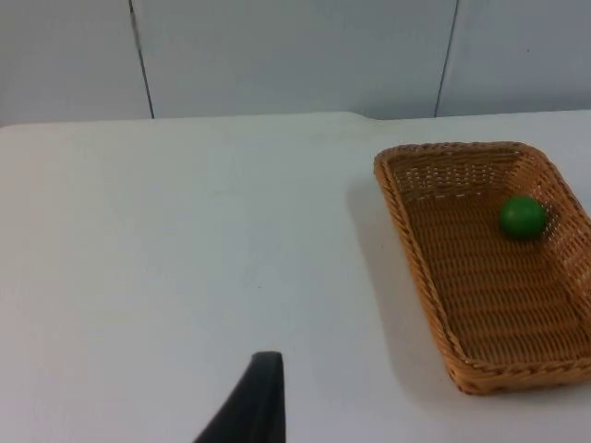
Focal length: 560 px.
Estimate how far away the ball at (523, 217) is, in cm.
58.6
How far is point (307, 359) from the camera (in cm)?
50.1
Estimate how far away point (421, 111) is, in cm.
84.3
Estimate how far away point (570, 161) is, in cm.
73.6
